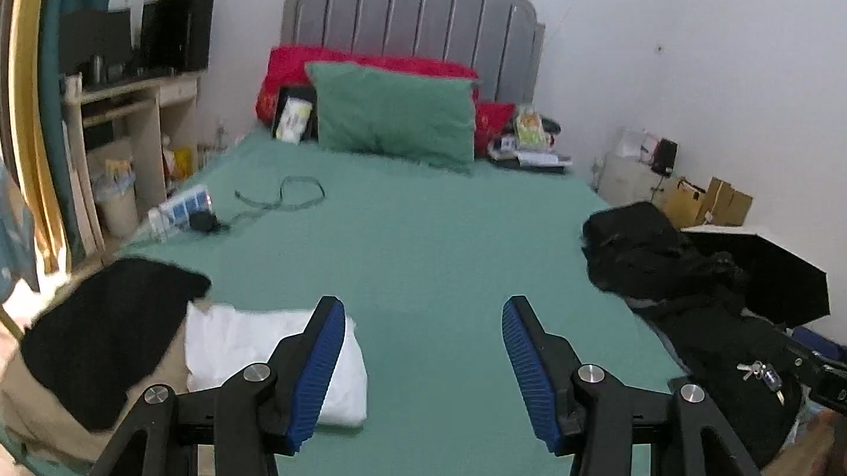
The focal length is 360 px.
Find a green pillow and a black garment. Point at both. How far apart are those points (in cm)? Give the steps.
Green pillow: at (416, 117), depth ≈ 133.1 cm
Black garment: at (136, 326), depth ≈ 34.9 cm
Gap in the image plane ≈ 61.3 cm
Depth gap = 133.1 - 34.9 = 98.2 cm
Straight-line distance = sqrt(gap in the image plane^2 + depth gap^2) = sqrt(61.3^2 + 98.2^2) = 115.8 cm
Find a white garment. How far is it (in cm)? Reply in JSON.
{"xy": [227, 339], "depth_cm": 41.3}
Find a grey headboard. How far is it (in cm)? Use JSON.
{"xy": [357, 6], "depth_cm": 169.5}
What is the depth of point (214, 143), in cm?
192.3
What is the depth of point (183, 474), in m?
0.05
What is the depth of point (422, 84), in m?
1.33
